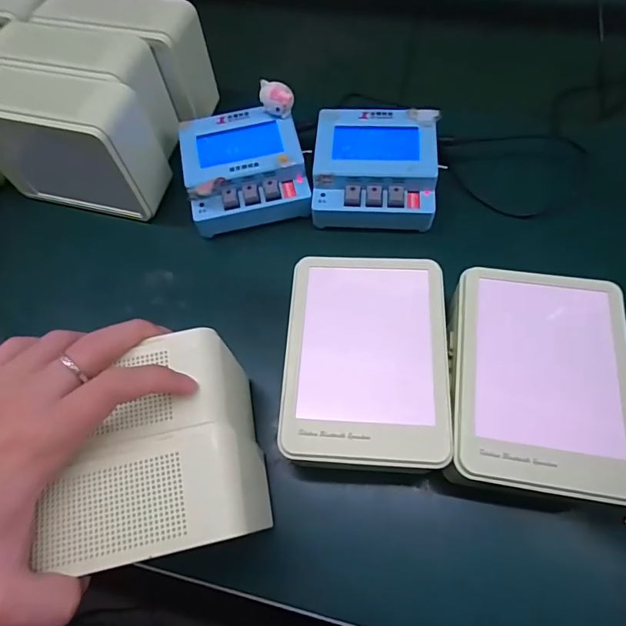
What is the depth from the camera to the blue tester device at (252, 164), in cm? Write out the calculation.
Edge pixels: (184, 185), (304, 157)
Physical size across the line of sight ≈ 11.0 cm
Apparent size = sqrt((304 - 184)^2 + (185 - 157)^2) = 123 px
Focal length ≈ 440 px
Distance from the camera = focal length * physical size / apparent size = 440 * 11.0 / 123 = 39.3 cm
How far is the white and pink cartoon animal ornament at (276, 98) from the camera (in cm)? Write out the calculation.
Edge pixels: (276, 81), (276, 116)
Physical size across the line of sight ≈ 3.0 cm
Apparent size = 116 - 81 = 35 px
Distance from the camera = focal length * physical size / apparent size = 440 * 3.0 / 35 = 37.7 cm
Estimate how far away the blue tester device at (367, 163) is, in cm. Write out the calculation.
Edge pixels: (312, 170), (438, 170)
Physical size across the line of sight ≈ 10.9 cm
Apparent size = 438 - 312 = 126 px
Distance from the camera = focal length * physical size / apparent size = 440 * 10.9 / 126 = 38.1 cm
